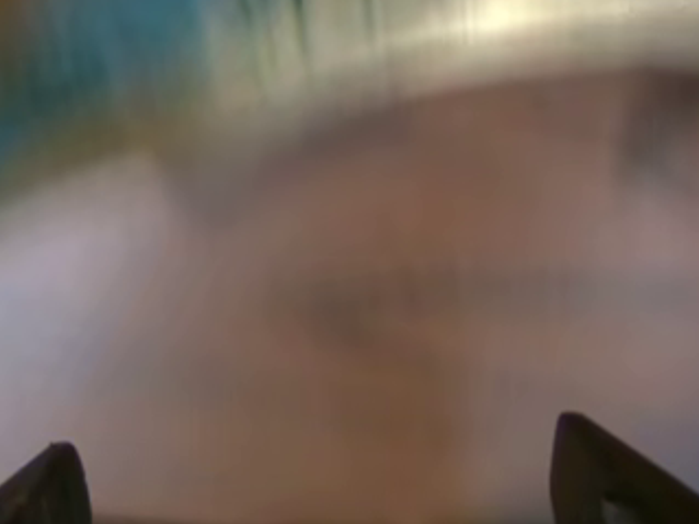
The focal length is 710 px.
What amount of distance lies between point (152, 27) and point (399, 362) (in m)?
0.098

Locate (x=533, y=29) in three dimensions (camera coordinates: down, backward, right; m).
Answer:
(-0.029, -0.088, 0.023)

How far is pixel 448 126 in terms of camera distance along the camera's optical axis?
100mm

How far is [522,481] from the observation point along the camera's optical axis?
0.766 feet

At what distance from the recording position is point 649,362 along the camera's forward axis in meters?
0.169

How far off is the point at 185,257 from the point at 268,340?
0.108 ft

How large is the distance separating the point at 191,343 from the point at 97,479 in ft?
0.275

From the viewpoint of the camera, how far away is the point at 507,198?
11.5 cm

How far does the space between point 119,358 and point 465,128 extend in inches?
3.44

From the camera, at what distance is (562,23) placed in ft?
0.288

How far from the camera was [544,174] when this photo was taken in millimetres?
111

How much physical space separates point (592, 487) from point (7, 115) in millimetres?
86

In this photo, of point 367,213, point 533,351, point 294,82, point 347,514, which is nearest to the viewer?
point 294,82

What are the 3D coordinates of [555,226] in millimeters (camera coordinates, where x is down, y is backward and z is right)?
(-6, -122, 34)

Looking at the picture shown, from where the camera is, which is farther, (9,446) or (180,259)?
(9,446)

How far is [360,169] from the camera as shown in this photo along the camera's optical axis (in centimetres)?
10.6

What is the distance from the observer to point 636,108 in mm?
101

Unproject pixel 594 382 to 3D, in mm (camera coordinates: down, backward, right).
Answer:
(29, -176, 58)

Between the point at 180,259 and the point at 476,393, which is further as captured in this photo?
the point at 476,393

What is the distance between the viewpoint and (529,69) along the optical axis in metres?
0.093

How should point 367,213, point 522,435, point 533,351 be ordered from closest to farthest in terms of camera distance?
point 367,213 < point 533,351 < point 522,435

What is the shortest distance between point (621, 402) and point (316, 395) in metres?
0.079

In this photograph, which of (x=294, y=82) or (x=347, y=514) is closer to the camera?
(x=294, y=82)
